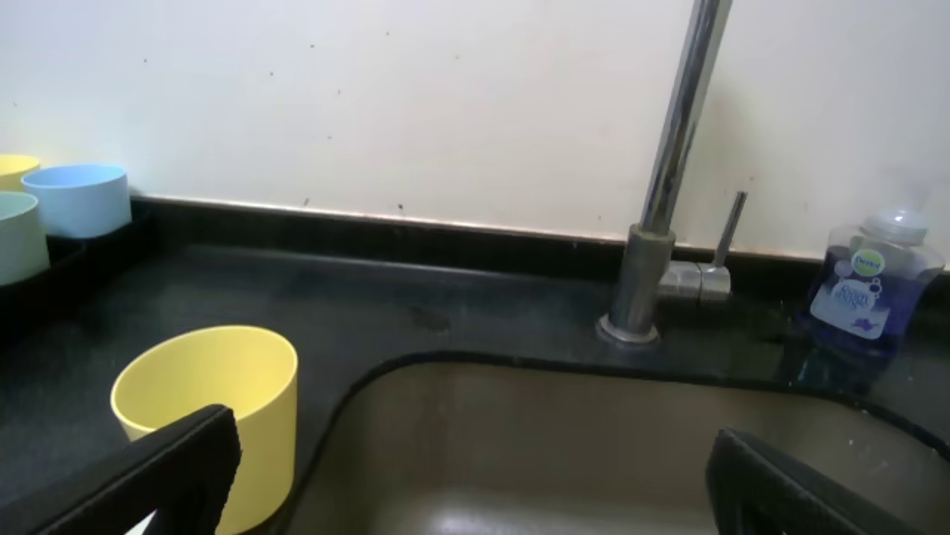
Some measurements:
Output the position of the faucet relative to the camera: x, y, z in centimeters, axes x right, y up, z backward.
(14.6, -0.4, -38.9)
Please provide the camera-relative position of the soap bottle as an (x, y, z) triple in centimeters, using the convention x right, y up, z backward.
(34.2, 0.5, -40.3)
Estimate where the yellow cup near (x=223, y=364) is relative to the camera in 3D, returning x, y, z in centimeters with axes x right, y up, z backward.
(-13.4, -5.0, -26.1)
